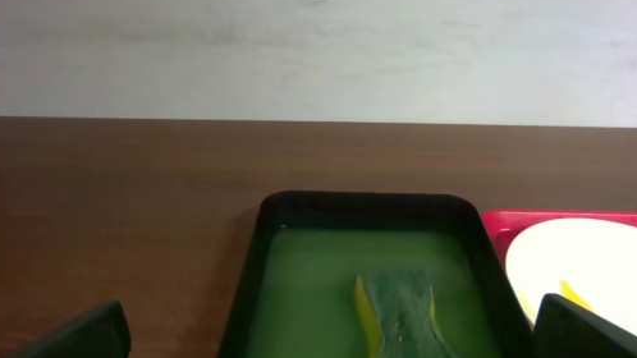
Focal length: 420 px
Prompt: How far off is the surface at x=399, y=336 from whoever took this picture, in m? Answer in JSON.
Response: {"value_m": 0.261}

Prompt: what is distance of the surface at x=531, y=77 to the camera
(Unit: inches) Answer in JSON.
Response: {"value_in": 22.8}

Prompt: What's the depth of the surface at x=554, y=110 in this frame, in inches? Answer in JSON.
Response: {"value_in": 23.7}

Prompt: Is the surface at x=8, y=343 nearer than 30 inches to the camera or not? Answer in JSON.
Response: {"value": true}

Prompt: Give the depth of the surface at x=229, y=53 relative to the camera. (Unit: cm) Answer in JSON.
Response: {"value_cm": 58.8}

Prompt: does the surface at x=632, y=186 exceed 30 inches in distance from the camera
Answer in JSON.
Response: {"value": false}

